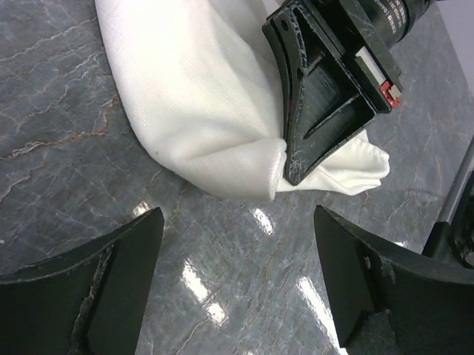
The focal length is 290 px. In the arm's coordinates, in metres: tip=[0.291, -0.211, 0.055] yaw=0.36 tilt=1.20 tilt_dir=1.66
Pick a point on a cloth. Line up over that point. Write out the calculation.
Cloth: at (193, 64)
Where the gripper would land: (197, 222)
Error right in the image ≈ -0.011 m
Error up in the image ≈ 0.106 m
Image right, in the arm's axes = (cos(yaw), sin(yaw)) = (cos(0.36), sin(0.36)) = (0.936, 0.352)
Image up, in the arm's axes = (-sin(yaw), cos(yaw)) = (-0.352, 0.936)
Move = error right * image right + error up * image up = -0.011 * (0.936, 0.352) + 0.106 * (-0.352, 0.936) = (-0.048, 0.095) m
Goal = tip + move = (0.291, -0.211) + (-0.048, 0.095) = (0.243, -0.116) m
Length of the move = sqrt((-0.048)^2 + 0.095^2) = 0.106 m
Lined up before moving (within 0.02 m)? 0.106 >= 0.02, so no
